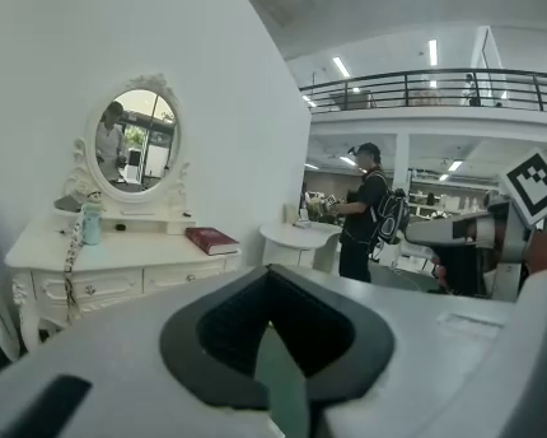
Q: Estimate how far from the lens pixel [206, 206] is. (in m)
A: Depth: 1.255 m.
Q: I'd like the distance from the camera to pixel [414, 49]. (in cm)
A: I'd say 325.7 cm.
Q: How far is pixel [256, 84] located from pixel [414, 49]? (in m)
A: About 5.539 m.
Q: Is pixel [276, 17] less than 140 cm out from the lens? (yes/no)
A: no
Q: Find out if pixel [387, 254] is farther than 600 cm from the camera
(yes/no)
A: no
